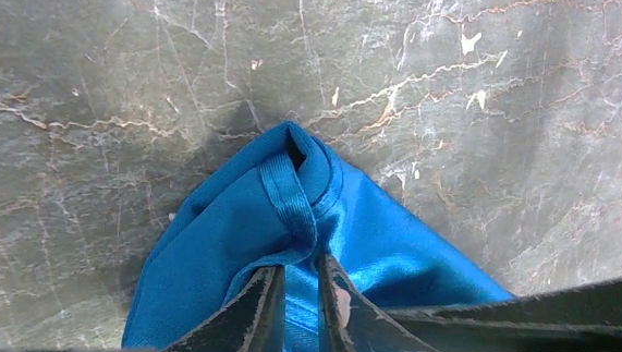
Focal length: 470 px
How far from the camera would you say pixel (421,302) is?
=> Estimated at 6.4 inches.
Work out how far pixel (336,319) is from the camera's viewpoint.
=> 3.6 inches, roughly.
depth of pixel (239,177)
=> Maybe 5.0 inches.
